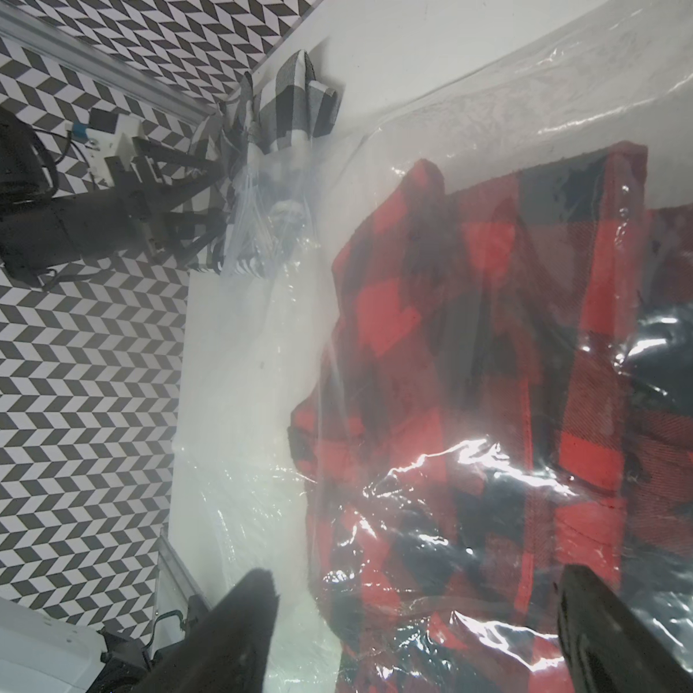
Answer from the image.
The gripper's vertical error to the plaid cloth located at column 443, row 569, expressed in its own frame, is 9.1 cm down.
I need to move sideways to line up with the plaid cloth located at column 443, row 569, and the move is 3.7 cm right.
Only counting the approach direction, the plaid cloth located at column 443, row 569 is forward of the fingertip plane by 6.6 cm.
